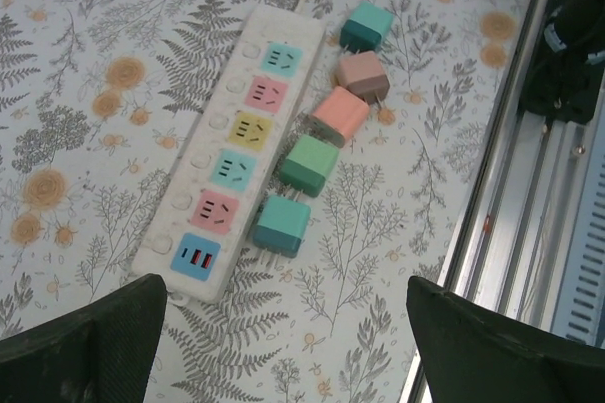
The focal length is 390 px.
Estimate how much forward motion is left before the fingertips draw even with the teal plug at (363, 32).
about 334 mm
Which side of the fingers is the teal plug at (363, 32) on, and how far over?
right: 79 mm
